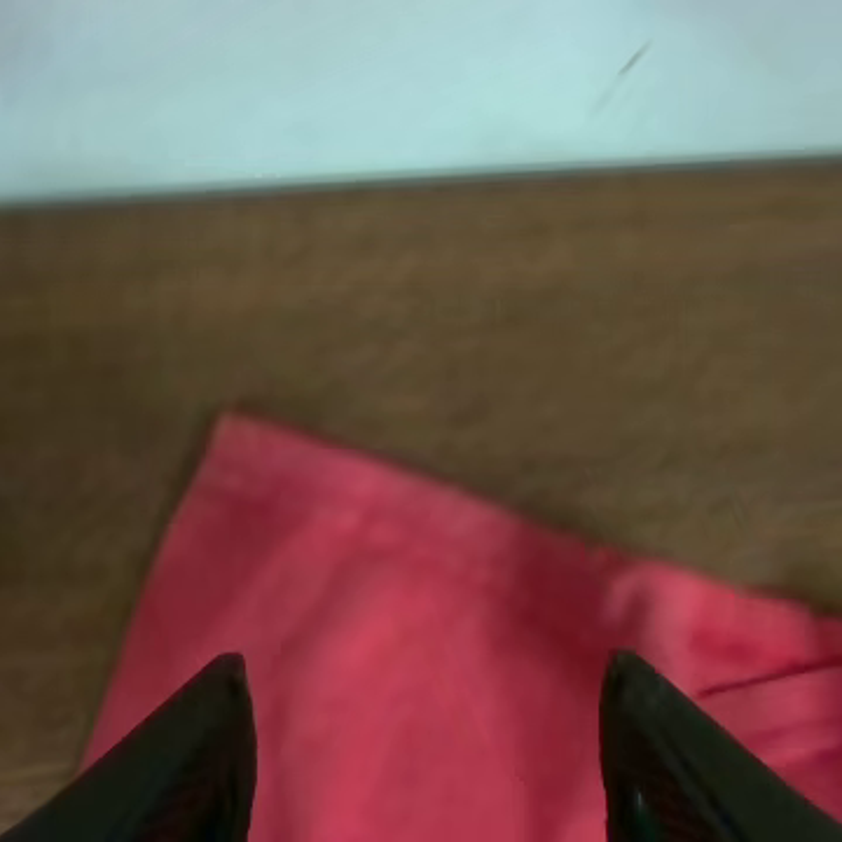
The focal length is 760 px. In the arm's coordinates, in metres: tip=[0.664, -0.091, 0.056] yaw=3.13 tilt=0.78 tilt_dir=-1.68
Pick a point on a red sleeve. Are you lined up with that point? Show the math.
Red sleeve: pixel (454, 632)
Spot straight below the gripper: (401, 685)
Offset right in the image ≈ 0.010 m
Offset up in the image ≈ 0.010 m
Image right, in the arm's axes = (cos(yaw), sin(yaw)) = (cos(3.13), sin(3.13)) = (-1.000, 0.012)
Image up, in the arm's axes = (-sin(yaw), cos(yaw)) = (-0.012, -1.000)
Move = offset right * image right + offset up * image up = 0.010 * (-1.000, 0.012) + 0.010 * (-0.012, -1.000) = (-0.010, -0.010) m
Goal = tip + move = (0.664, -0.091) + (-0.010, -0.010) = (0.654, -0.101) m
Distance to move = sqrt((-0.010)^2 + (-0.010)^2) = 0.014 m
Lined up (within 0.02 m)? 0.014 < 0.02, so yes
